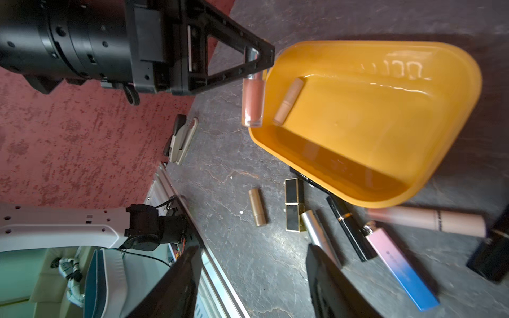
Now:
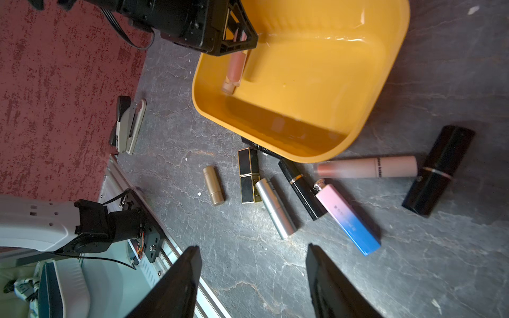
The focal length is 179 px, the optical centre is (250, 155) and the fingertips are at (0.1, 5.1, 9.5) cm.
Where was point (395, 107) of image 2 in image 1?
[458, 161]
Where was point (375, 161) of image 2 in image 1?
[434, 213]
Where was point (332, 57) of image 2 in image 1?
[388, 104]
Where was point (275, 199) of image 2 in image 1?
[321, 232]
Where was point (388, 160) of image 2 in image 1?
[450, 215]
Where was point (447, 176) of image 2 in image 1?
out of view
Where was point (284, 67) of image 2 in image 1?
[336, 108]
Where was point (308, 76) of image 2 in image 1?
[362, 119]
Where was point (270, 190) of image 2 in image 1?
[316, 222]
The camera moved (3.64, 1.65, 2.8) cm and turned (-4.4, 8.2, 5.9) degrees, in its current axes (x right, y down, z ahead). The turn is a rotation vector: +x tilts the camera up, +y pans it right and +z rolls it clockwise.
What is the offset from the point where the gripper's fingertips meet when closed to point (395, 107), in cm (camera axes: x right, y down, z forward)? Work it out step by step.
Same point in image 1: (458, 161)
Lens distortion: small, but non-square pixels can throw off triangulation
Depth by eye: about 18.7 cm
Right of the camera: about 15.2 cm
Down from the camera: about -4.7 cm
From the fingertips = (right, down, depth) - fingertips = (15.2, -4.7, 18.7) - (0.1, 5.1, 9.5) = (15.1, -9.8, 9.2) cm
Between the fingers? no
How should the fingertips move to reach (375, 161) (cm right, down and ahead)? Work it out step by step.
Same point in image 1: (434, 213)
Lens distortion: small, but non-square pixels can throw off triangulation
Depth by eye: about 18.0 cm
Right of the camera = (x - centre x) * depth / focal length = (375 - 250) * 18.0 / 179 = 12.6 cm
Down from the camera = (y - centre y) * depth / focal length = (161 - 155) * 18.0 / 179 = 0.6 cm
From the fingertips = (right, down, depth) - fingertips = (12.6, 0.6, 18.0) - (0.1, 5.1, 9.5) = (12.5, -4.5, 8.5) cm
Between the fingers? no
